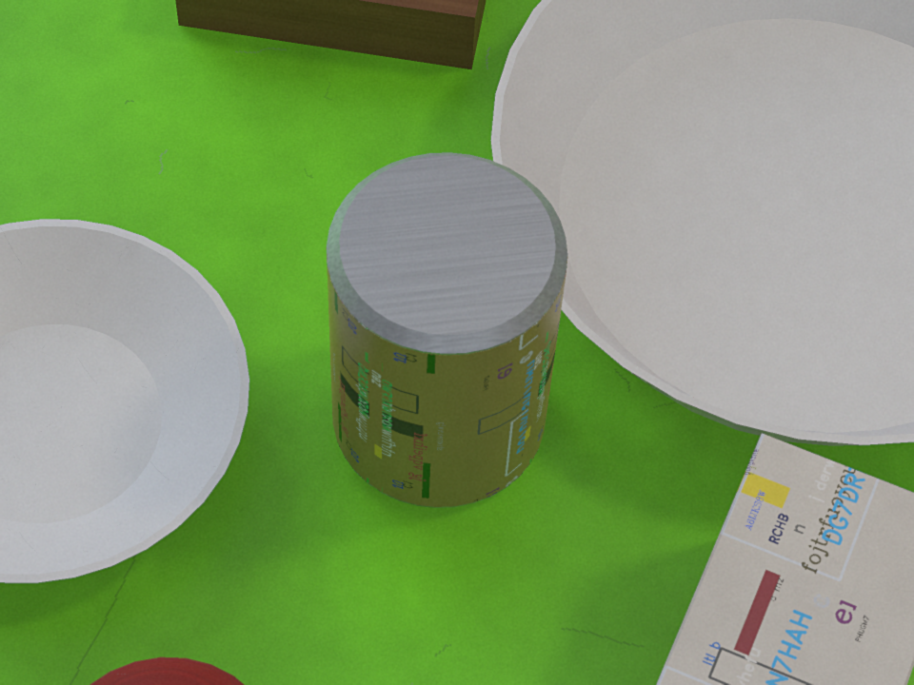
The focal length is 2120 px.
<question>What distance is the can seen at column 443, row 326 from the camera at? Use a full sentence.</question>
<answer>The distance from the camera to the can seen at column 443, row 326 is 62.9 centimeters.</answer>
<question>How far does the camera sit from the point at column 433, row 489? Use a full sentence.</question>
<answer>The depth of the point at column 433, row 489 is 70.5 centimeters.</answer>
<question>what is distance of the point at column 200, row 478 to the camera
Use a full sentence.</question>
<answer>From where the picture was taken, the point at column 200, row 478 is about 70.0 centimeters away.</answer>
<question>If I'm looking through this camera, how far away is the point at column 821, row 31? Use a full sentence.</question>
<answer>Measured from the camera, the point at column 821, row 31 is 83.0 centimeters away.</answer>
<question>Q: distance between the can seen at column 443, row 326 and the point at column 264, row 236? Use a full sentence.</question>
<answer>distance from the can seen at column 443, row 326 to the point at column 264, row 236 is roughly 16.5 centimeters</answer>
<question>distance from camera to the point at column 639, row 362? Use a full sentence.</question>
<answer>The distance between the lens and the point at column 639, row 362 is 74.0 centimeters.</answer>
